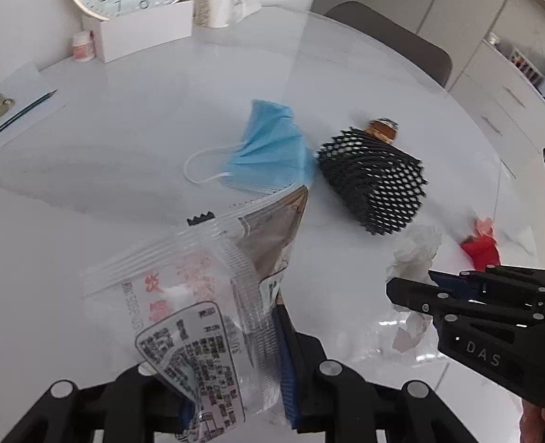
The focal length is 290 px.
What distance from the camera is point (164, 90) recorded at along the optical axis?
37.1 centimetres

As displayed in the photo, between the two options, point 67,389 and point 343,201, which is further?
point 343,201

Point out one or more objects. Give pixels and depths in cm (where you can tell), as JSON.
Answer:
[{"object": "clear snack wrapper", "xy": [206, 289]}, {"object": "mug", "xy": [221, 3], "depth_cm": 47.6}]

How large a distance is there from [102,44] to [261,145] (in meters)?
0.353

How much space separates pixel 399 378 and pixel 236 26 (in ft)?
2.336

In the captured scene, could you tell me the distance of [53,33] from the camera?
0.328m

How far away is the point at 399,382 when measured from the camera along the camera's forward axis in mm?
241

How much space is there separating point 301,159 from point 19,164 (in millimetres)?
340

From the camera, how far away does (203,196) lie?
0.956ft

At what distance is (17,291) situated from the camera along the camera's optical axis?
0.611 ft

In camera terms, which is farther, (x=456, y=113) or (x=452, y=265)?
(x=456, y=113)

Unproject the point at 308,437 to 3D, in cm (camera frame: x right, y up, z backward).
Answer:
(3.7, -18.2, -19.6)

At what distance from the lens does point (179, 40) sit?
1.532ft

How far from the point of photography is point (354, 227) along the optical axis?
321 mm

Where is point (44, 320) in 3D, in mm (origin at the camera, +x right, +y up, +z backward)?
(-199, -84, -184)

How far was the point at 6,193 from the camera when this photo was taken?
22.9cm

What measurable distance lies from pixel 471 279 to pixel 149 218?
11.08 inches

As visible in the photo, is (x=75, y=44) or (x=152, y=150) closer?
(x=152, y=150)
